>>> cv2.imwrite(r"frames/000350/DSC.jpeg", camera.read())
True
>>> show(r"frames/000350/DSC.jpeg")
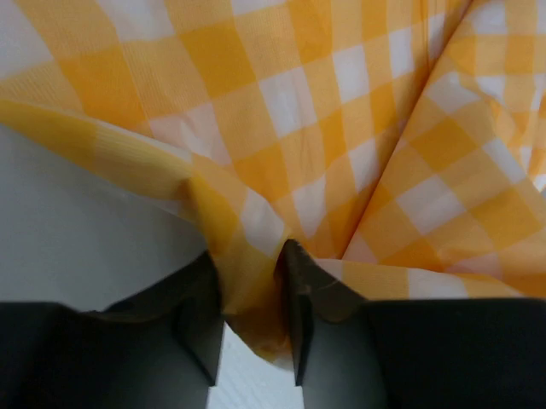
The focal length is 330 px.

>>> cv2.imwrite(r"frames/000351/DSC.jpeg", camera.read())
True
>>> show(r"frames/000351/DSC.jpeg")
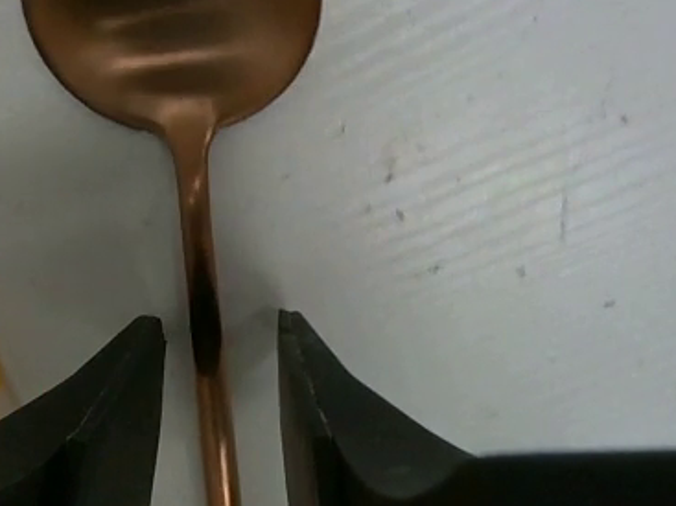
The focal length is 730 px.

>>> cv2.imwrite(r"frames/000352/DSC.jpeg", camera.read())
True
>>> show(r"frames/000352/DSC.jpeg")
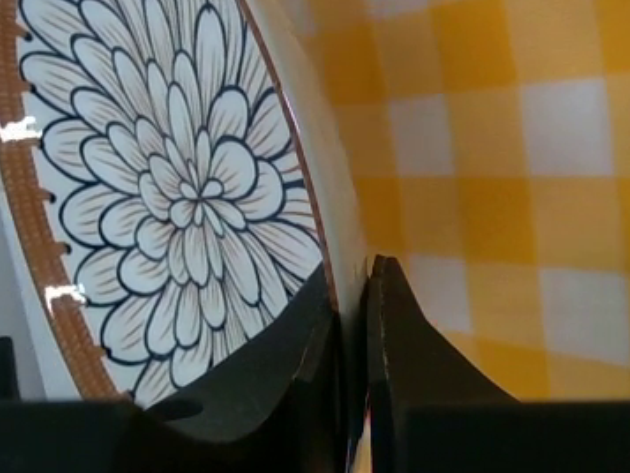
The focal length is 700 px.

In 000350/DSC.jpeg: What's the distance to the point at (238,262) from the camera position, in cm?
11.6
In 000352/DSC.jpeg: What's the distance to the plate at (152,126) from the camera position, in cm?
22.1
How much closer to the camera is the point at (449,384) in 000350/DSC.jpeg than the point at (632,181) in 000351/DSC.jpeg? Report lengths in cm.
13.0
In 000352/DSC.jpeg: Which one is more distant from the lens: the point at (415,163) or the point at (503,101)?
point at (415,163)
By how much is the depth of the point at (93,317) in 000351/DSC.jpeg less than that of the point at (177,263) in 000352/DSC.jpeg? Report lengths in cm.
8.4
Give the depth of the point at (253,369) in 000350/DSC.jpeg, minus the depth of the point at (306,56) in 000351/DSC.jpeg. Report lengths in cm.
3.6
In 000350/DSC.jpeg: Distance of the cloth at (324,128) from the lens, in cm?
16.5
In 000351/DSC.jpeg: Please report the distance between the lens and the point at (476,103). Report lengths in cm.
14.8
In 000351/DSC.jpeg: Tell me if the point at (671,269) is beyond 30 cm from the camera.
no
